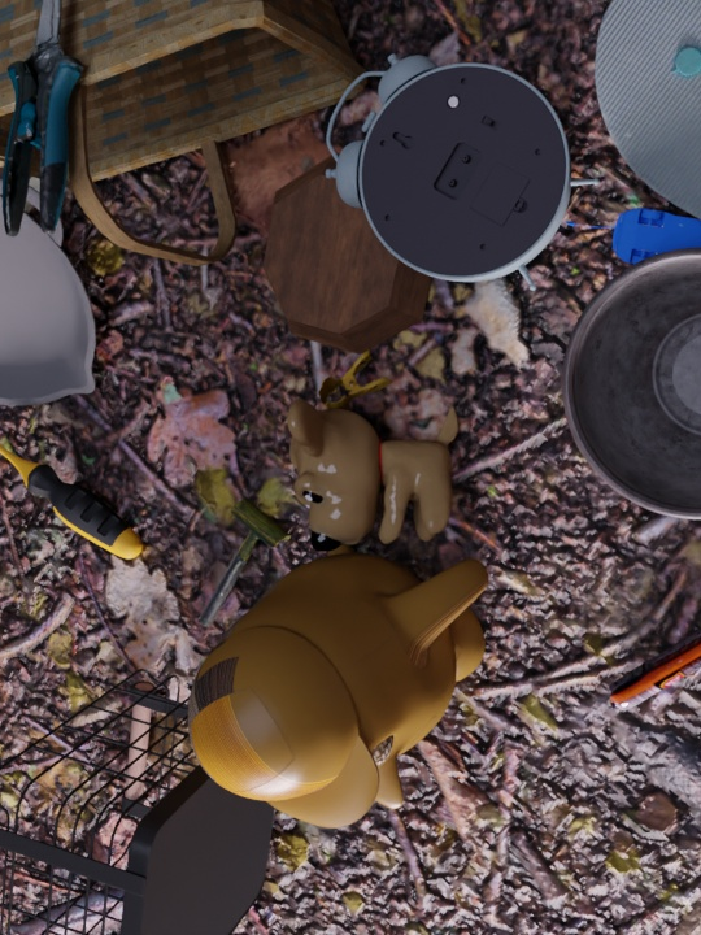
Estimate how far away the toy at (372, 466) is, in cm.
76.1
